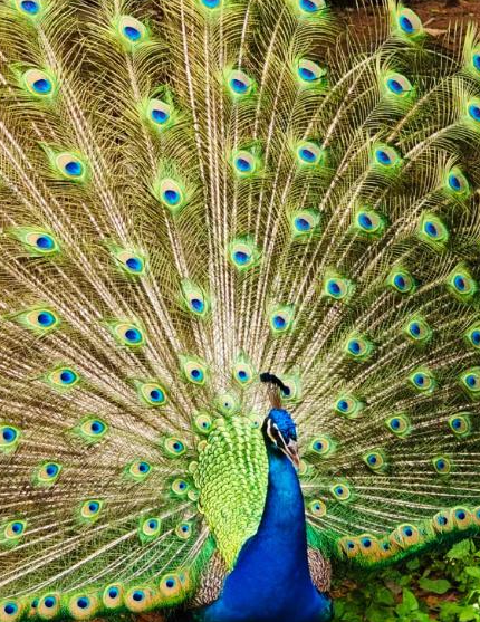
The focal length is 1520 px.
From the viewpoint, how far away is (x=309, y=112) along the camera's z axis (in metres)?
4.84

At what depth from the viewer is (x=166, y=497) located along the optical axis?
166 inches

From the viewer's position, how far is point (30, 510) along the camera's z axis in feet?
13.7

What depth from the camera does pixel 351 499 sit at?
14.4ft

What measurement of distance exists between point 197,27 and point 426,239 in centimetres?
99

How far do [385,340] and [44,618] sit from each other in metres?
1.32

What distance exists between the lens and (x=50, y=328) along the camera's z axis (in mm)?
4322

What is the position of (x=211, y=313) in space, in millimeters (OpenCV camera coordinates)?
(-83, 6, 4425)

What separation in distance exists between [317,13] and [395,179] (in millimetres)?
627

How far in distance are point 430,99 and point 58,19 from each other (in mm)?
1215

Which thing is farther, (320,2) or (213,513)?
(320,2)

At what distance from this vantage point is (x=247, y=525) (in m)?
4.00

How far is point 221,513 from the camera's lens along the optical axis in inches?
159

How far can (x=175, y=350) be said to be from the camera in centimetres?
436

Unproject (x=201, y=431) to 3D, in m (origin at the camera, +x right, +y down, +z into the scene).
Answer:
(-0.11, 0.33, 4.24)

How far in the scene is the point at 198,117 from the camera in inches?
186

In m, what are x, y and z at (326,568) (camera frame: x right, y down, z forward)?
(0.24, 0.71, 4.24)

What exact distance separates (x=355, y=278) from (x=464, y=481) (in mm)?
685

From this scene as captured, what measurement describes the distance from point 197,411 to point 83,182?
30.9 inches

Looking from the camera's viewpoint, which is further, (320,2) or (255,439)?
(320,2)
